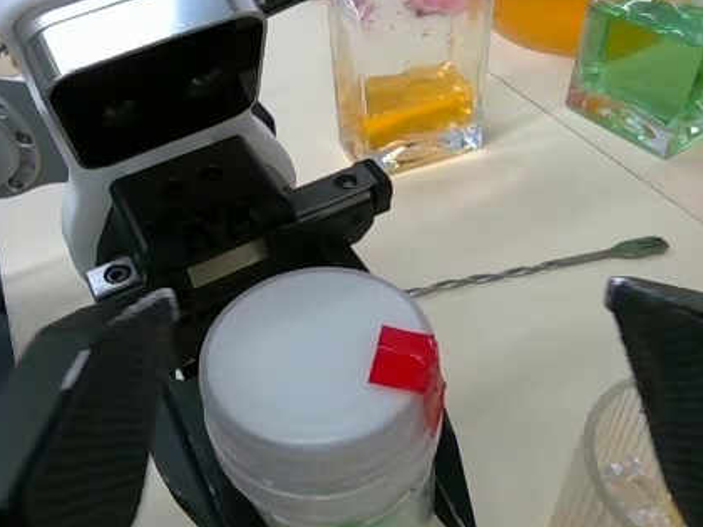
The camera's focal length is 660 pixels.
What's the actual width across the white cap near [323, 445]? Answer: To fit around the white cap near [323, 445], the fingers should spread 3.2 cm.
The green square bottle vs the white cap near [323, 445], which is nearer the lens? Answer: Between the green square bottle and the white cap near [323, 445], the one closer to the camera is the white cap.
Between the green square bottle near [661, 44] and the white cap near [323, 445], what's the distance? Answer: Going straight from the green square bottle near [661, 44] to the white cap near [323, 445] covers 39.4 cm.
